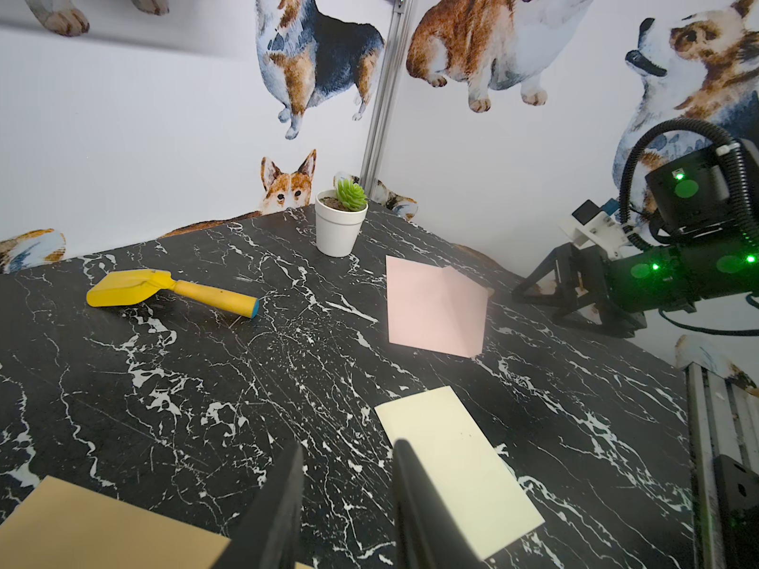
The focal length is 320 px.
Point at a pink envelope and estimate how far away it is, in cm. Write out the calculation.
Position in the image: (437, 303)
Opposite edges: (387, 299), (485, 316)
Size in pixels = sqrt((485 - 387)**2 + (316 - 299)**2) = 99 px
Actual size ~ 15.7 cm
Depth = focal length * actual size / size in pixels = 320 * 15.7 / 99 = 50.7 cm
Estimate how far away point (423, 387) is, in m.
0.377
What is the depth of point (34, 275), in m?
0.399
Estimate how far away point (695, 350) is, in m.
0.511
